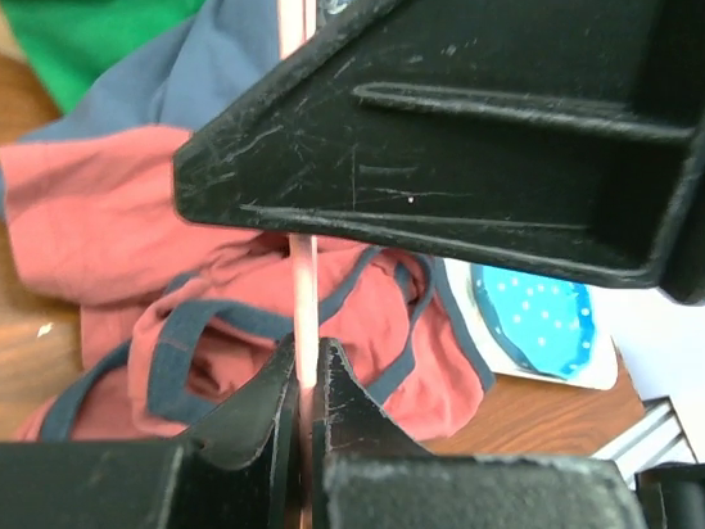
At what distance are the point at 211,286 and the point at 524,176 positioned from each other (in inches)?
9.79

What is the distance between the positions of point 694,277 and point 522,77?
1.59 inches

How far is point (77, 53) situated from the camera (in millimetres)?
323

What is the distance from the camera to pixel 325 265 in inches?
13.92

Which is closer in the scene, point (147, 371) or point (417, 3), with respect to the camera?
point (417, 3)

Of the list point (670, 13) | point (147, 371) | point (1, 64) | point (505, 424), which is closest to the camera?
point (670, 13)

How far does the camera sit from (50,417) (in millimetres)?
233

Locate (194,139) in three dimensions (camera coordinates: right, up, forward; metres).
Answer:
(-0.026, 0.021, 0.083)

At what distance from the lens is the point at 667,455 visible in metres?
0.632

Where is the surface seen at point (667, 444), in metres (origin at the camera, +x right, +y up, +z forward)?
(0.403, -0.231, 0.642)

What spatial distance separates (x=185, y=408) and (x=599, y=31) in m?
0.207

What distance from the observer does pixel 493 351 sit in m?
0.503

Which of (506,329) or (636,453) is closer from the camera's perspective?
(506,329)

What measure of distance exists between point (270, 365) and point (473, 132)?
0.230 feet

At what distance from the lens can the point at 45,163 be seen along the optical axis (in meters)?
0.251

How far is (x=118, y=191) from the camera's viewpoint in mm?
284

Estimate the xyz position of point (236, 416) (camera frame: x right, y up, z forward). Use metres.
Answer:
(-0.021, -0.027, 0.089)

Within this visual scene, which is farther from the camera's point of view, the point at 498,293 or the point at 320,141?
the point at 498,293

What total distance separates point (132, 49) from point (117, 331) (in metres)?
0.189

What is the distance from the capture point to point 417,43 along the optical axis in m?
0.076

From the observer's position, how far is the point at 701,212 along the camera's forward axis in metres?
0.074

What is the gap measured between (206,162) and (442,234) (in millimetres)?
42

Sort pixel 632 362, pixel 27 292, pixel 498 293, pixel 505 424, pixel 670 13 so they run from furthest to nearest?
pixel 632 362
pixel 498 293
pixel 505 424
pixel 27 292
pixel 670 13
